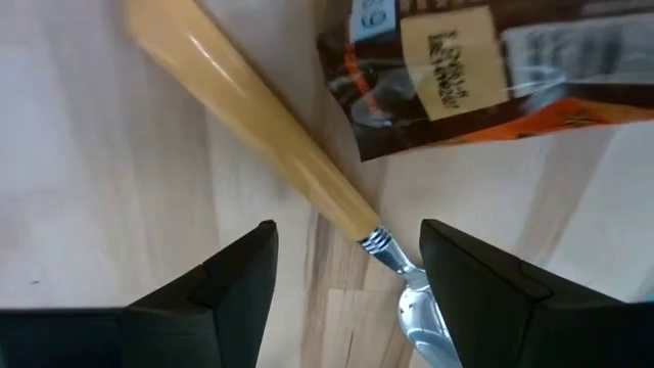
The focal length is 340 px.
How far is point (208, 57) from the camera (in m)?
0.091
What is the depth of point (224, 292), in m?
0.064
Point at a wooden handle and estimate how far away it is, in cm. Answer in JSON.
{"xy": [176, 32], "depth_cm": 9.0}
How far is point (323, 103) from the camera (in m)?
0.101
